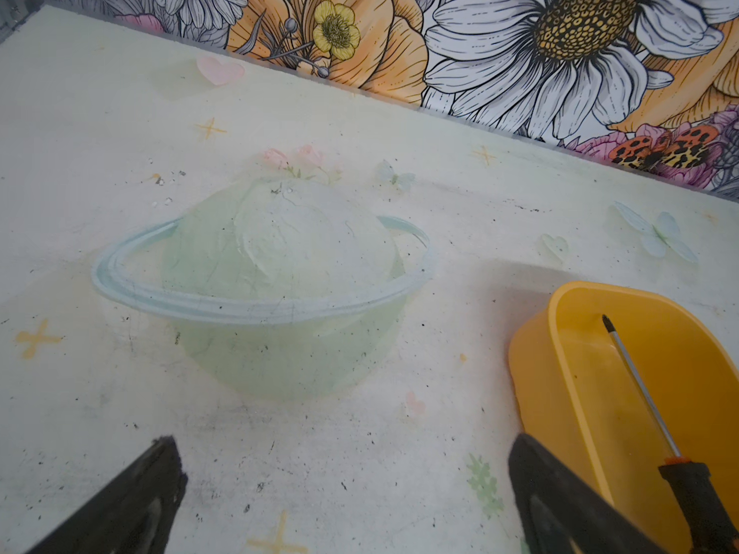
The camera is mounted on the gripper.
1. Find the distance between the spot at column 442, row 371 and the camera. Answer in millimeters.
About 276 millimeters
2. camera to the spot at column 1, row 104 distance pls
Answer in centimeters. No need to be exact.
About 27 centimeters
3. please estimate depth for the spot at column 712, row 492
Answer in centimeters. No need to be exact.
About 23 centimeters
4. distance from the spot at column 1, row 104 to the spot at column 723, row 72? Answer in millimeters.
About 810 millimeters
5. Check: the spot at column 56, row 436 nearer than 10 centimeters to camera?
No
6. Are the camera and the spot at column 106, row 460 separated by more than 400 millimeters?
No
